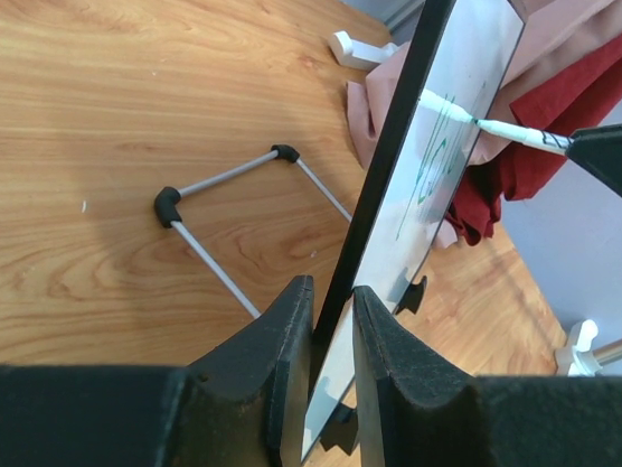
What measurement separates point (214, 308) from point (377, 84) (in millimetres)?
342

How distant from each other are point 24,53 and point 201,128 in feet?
0.359

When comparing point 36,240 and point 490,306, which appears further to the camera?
point 490,306

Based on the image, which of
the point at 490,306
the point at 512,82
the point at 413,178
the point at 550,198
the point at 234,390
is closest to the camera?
the point at 234,390

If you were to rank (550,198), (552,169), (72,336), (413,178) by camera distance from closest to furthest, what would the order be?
1. (413,178)
2. (72,336)
3. (552,169)
4. (550,198)

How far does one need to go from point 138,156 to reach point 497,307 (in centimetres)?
46.2

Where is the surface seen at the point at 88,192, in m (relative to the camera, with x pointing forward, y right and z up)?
(0.241, -0.109, 0.020)

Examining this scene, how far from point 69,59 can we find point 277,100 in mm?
186

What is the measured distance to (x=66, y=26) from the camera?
0.283 m

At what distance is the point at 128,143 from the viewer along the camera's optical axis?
0.903 ft

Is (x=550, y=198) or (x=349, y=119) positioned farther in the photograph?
(x=550, y=198)

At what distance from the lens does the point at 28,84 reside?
246mm

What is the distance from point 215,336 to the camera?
10.01 inches

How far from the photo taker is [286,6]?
1.786 feet

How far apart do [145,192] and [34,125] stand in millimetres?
60

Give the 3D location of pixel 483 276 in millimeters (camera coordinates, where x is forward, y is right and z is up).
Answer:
(594, 216, -53)

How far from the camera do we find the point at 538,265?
0.814 metres

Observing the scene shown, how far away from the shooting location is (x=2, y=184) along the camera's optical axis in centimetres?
21.2

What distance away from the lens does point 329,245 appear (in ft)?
1.227

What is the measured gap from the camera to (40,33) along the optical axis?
26.7 centimetres

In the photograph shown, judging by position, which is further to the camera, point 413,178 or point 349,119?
point 349,119

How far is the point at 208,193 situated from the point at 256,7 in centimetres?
27.3

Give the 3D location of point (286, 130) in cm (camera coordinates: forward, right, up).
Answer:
(41.0, -2.0, 8.7)
